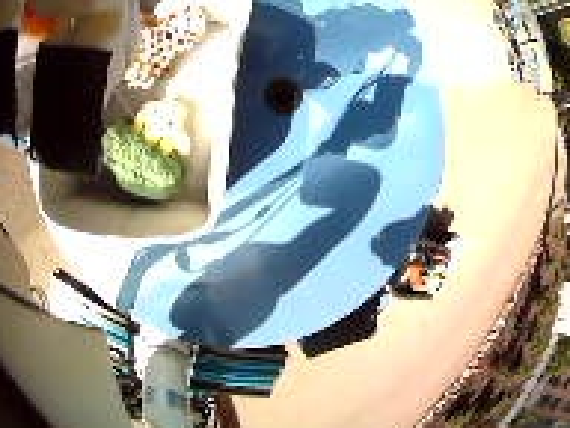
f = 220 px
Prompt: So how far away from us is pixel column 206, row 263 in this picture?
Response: It's roughly 1.4 feet from the lens.

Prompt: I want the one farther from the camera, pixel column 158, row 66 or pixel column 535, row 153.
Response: Pixel column 535, row 153, it's more distant.

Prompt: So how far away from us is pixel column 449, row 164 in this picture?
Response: It's 5.6 feet away.

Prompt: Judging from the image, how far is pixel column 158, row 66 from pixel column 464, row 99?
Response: Roughly 8.7 feet in a straight line.

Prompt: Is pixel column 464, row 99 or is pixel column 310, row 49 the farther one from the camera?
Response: Pixel column 464, row 99, it's more distant.

